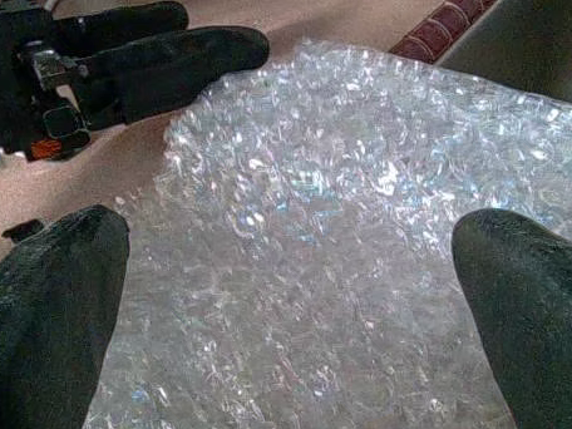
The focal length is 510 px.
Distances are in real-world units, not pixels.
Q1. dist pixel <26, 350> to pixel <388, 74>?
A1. 14.1 centimetres.

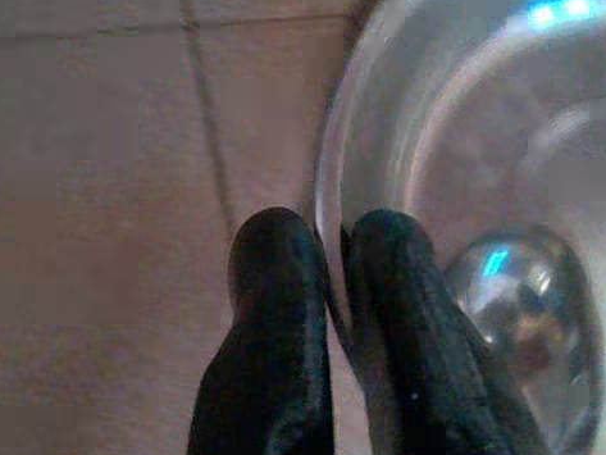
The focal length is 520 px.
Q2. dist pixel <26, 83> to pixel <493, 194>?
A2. 12.8 centimetres.

